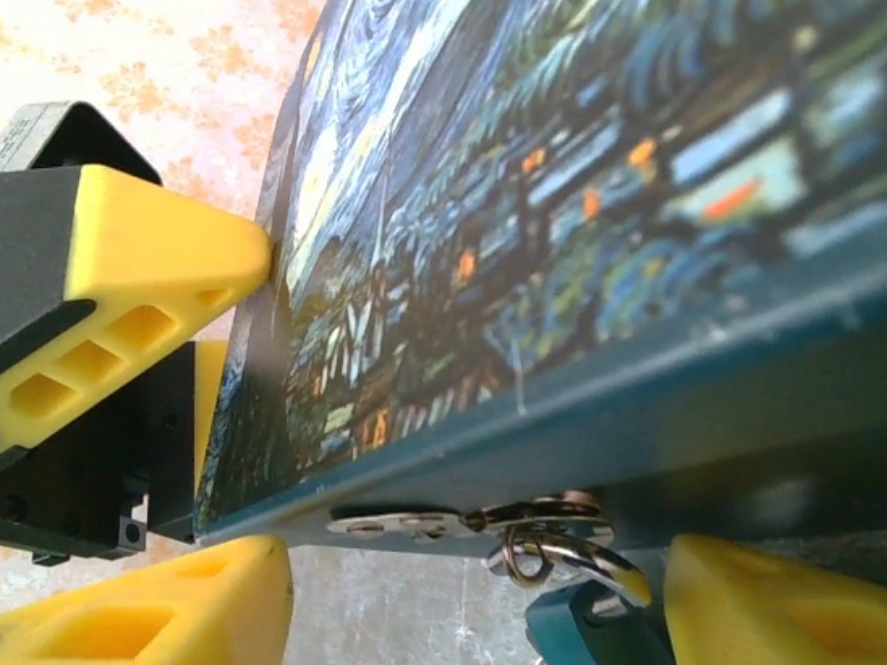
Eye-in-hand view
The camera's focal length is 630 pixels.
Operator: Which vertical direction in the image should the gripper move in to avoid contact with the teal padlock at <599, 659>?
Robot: up
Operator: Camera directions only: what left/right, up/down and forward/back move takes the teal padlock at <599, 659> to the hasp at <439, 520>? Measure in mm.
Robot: 25 mm left, 27 mm up, 14 mm back
